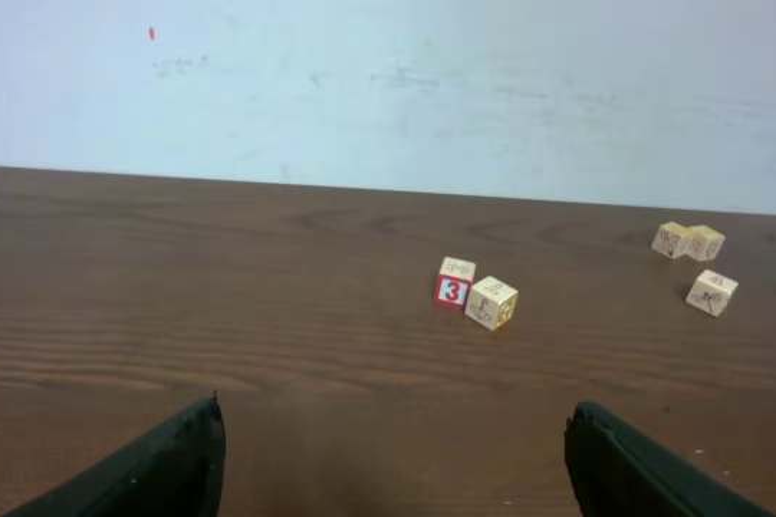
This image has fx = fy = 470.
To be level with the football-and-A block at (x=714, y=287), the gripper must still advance 31 centimetres.
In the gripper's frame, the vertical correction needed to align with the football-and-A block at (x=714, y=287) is 14 centimetres down.
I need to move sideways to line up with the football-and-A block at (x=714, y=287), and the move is 30 centimetres right.
